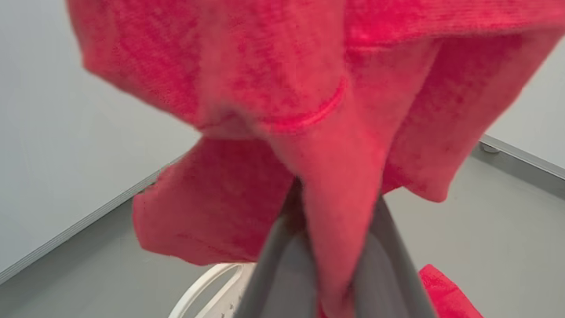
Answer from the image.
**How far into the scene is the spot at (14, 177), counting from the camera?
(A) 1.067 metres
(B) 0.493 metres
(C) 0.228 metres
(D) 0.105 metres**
(B) 0.493 metres

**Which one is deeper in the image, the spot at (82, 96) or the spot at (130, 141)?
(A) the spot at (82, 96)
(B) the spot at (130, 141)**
(B) the spot at (130, 141)

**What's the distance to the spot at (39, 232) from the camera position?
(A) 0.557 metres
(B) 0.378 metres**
(A) 0.557 metres

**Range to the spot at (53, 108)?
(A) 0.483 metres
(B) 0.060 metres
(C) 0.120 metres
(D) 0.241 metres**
(A) 0.483 metres

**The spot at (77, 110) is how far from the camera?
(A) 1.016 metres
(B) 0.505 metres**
(B) 0.505 metres

